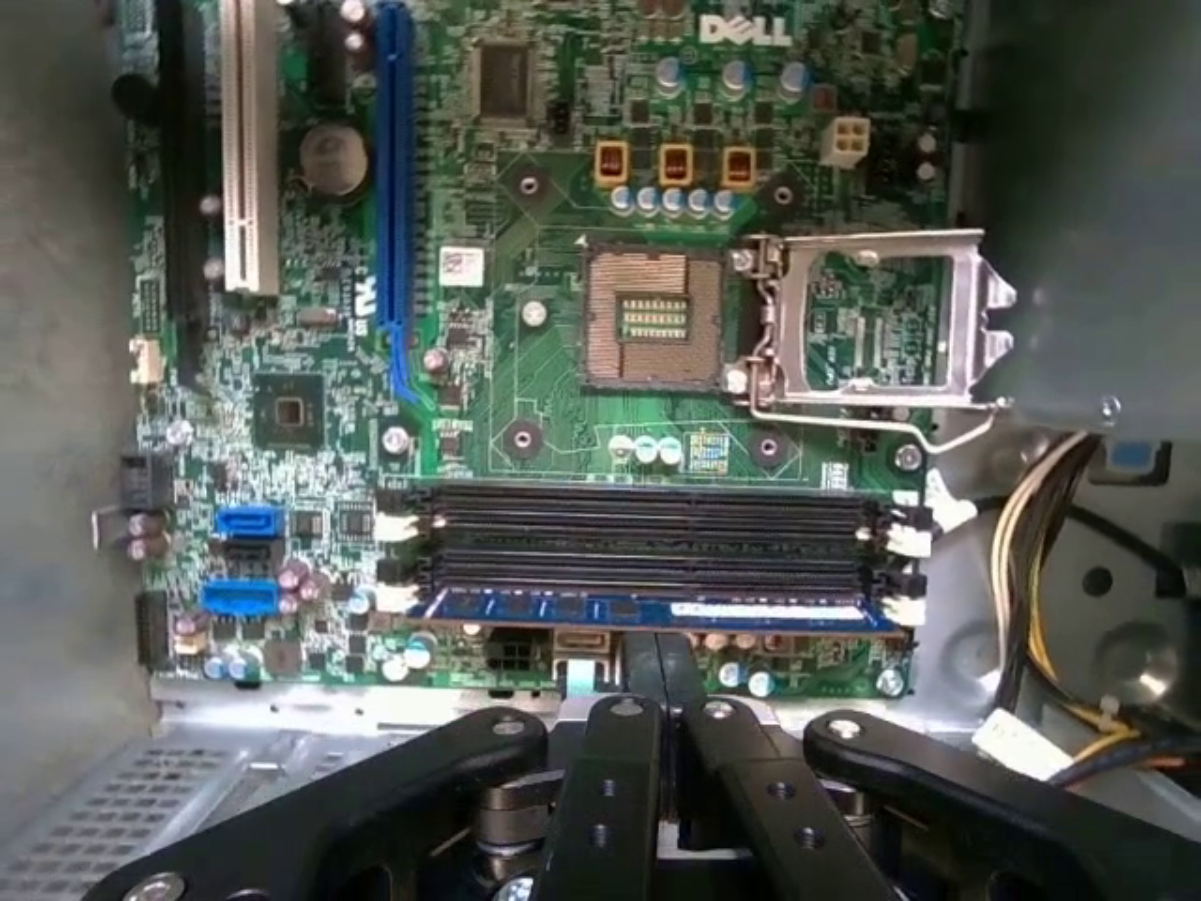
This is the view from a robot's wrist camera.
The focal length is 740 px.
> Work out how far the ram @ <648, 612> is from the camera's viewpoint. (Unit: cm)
Roughly 21.2 centimeters from the viewpoint.
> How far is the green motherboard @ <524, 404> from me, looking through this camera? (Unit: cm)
Maybe 22.6 centimeters.
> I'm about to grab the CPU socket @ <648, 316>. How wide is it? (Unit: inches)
I'd estimate 1.6 inches.
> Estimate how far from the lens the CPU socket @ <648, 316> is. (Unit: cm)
22.2 centimeters, roughly.
